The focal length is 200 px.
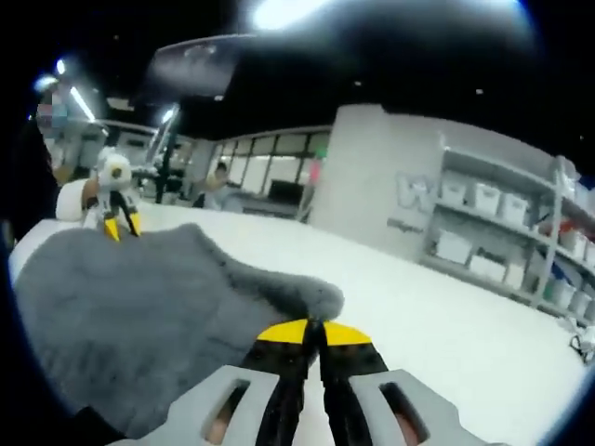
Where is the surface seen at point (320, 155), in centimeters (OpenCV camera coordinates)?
(19.5, -151.7, 373.7)

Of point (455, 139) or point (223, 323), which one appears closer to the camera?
point (223, 323)

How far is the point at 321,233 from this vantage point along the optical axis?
0.944m

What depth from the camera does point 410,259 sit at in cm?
224.5

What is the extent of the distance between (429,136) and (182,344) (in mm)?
2978

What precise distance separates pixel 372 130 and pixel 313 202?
1.432 m

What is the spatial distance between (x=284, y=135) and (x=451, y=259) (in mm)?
4300

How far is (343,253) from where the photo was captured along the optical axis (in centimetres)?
62.0

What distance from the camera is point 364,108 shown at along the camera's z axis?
2550 millimetres

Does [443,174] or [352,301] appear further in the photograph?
[443,174]

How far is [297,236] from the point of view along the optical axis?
0.716m

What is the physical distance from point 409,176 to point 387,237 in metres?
0.874

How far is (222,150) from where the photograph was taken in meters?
5.772

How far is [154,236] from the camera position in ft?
0.869

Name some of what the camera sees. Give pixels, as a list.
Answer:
- shelves (502,242)
- towel (139,297)

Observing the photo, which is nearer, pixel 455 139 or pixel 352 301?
pixel 352 301

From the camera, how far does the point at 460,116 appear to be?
1.717 metres

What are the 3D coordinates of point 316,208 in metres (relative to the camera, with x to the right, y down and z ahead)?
(0.092, -0.348, 2.983)
